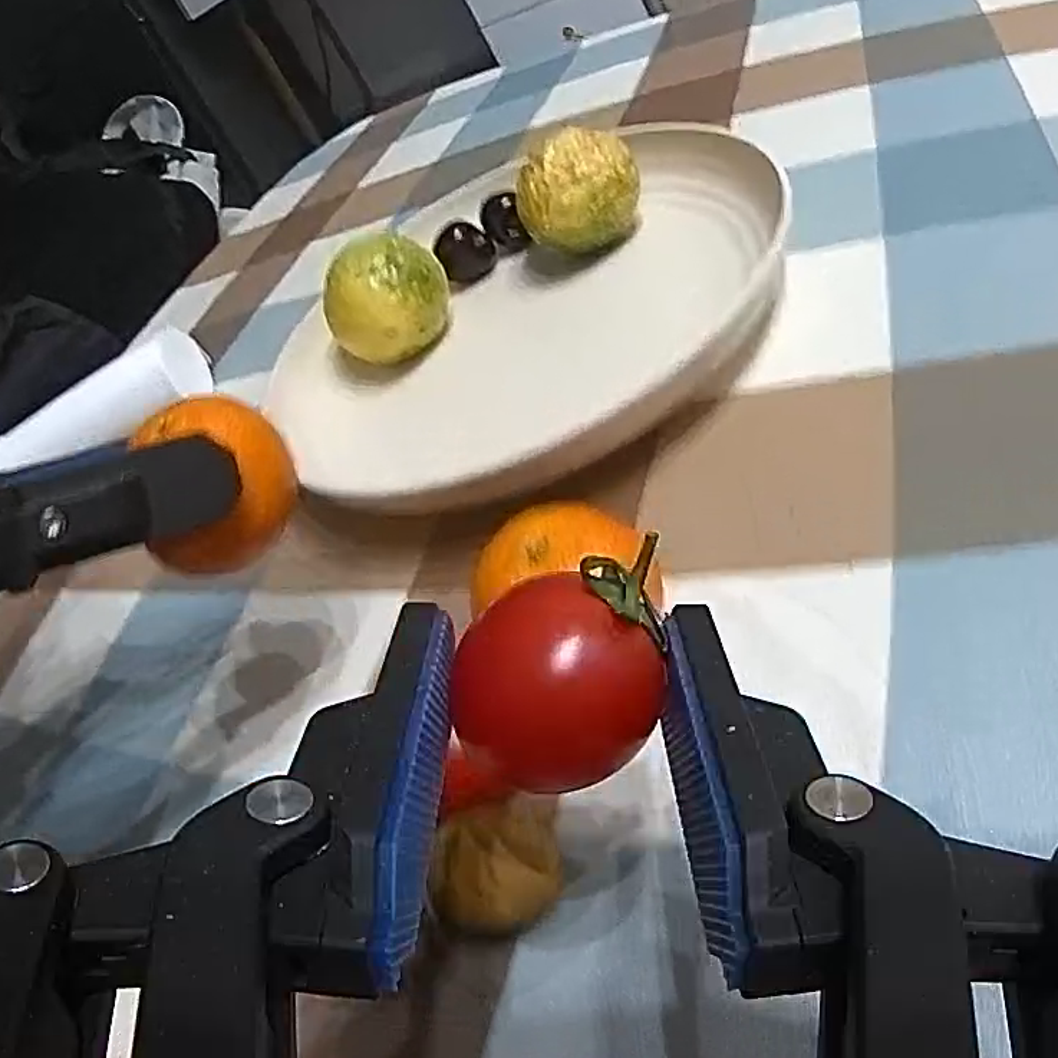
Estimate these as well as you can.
Prompt: how wide is the red tomato at x=554, y=686, more than 40 millimetres?
Response: No

Prompt: Which one is farther, camera-wise: the wrinkled yellow fruit at x=498, y=882 or the dark round fruit at x=458, y=247?
Response: The dark round fruit

Prompt: Give the depth of the white plate at x=554, y=363 relative to the camera.
Response: 288 millimetres

Prompt: How far would I have to move to get from the dark round fruit at x=458, y=247 to the white plate at x=554, y=363 in a straight line?
Response: 90 millimetres

